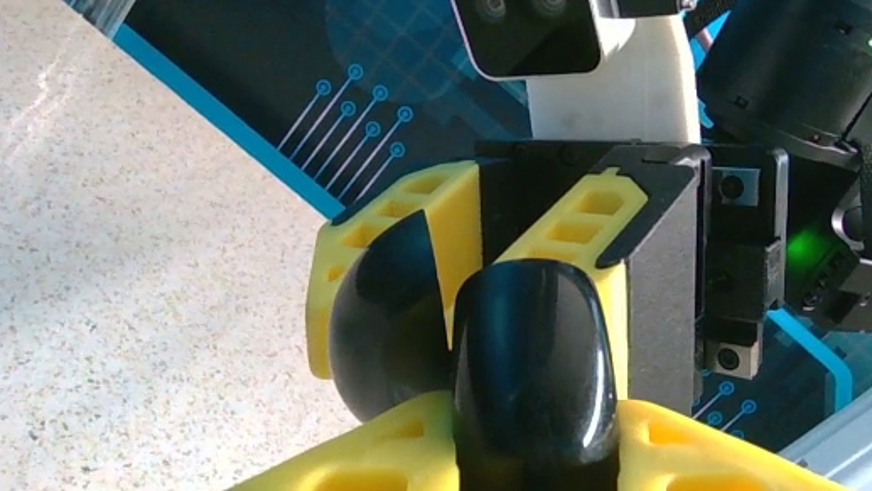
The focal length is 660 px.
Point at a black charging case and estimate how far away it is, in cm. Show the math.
Pixel: (535, 383)
Edge pixels: (454, 428), (618, 428)
Size in the image = 618 - 454 = 164 px
Actual size ≈ 1.8 cm
Depth = focal length * actual size / size in the image = 660 * 1.8 / 164 = 7.2 cm
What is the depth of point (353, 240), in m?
0.149
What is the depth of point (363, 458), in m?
0.071
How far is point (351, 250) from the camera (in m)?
0.144
